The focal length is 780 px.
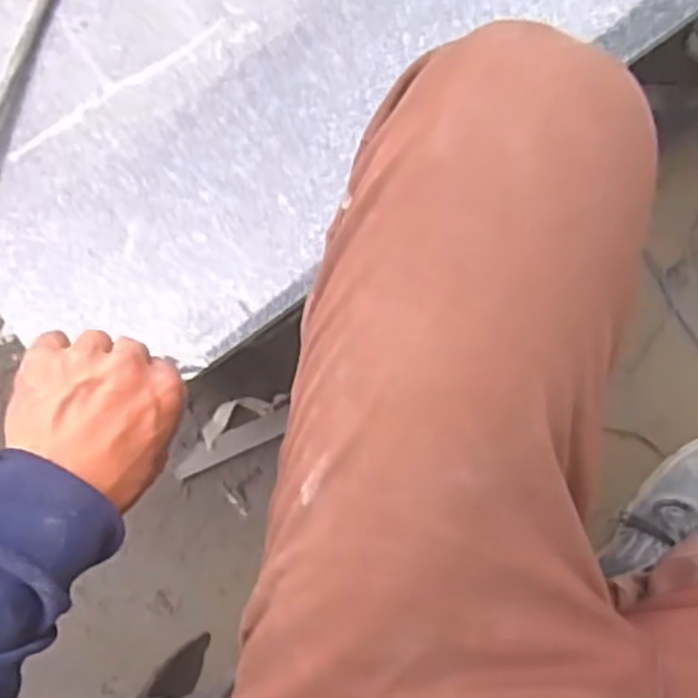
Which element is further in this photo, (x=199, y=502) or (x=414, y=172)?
(x=199, y=502)

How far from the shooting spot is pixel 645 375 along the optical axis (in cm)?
74.7

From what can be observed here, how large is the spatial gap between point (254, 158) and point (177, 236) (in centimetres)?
7.5

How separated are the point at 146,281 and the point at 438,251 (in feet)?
1.03

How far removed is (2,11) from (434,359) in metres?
0.44

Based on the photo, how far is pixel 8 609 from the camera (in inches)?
14.75

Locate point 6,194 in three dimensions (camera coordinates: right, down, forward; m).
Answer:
(-0.227, -0.095, 0.574)

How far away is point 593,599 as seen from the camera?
357mm

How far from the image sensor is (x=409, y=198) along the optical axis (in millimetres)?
315

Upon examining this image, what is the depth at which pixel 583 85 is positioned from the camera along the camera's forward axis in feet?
1.01

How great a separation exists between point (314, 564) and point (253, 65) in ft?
1.24

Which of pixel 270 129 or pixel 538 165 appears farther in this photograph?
pixel 270 129

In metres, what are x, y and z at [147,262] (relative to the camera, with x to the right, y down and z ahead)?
(-0.135, -0.052, 0.566)

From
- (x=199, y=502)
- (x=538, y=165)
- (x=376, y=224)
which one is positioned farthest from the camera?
(x=199, y=502)

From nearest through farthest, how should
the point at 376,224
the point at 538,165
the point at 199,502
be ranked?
the point at 538,165 < the point at 376,224 < the point at 199,502

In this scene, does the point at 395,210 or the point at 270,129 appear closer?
the point at 395,210

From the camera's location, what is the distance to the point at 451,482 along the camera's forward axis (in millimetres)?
312

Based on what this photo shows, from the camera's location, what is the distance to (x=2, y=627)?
0.37m

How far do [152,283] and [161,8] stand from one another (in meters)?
0.18

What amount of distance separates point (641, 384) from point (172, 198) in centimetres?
46.2

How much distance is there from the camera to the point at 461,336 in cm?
29.8

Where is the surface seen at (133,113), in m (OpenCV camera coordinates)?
(-0.141, -0.149, 0.579)

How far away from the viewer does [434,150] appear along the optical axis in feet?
1.02
